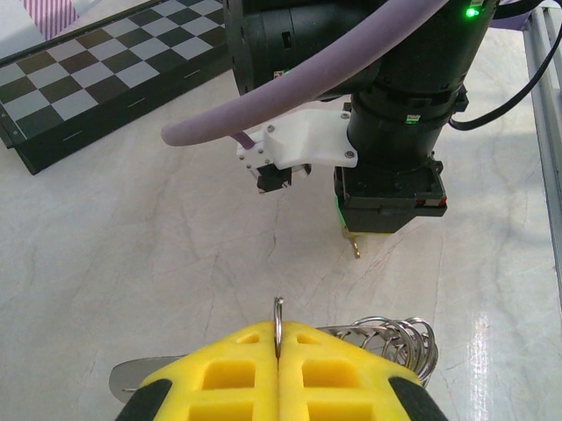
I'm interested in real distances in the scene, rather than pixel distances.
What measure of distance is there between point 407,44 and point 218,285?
22.3 centimetres

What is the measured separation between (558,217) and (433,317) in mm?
165

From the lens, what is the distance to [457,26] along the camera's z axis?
0.483 feet

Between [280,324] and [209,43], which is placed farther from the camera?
[209,43]

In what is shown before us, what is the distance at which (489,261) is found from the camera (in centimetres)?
29.2

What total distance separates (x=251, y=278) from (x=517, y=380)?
20.7 cm

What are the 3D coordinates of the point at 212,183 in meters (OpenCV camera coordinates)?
(-0.066, -0.029, 0.358)

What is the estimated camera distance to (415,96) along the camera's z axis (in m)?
0.178

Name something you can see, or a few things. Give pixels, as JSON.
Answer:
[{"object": "keyring", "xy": [278, 314]}]

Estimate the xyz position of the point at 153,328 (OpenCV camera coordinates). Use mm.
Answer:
(-98, 93, 273)

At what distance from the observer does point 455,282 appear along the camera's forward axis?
28.3 centimetres

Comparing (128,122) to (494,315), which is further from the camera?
(128,122)

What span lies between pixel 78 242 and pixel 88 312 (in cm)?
7.4

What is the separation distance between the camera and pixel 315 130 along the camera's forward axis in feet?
0.774

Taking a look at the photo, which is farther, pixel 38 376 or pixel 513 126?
pixel 513 126

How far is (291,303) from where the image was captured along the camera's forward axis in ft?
0.917

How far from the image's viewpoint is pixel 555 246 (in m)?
0.299

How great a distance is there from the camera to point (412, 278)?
0.941 feet
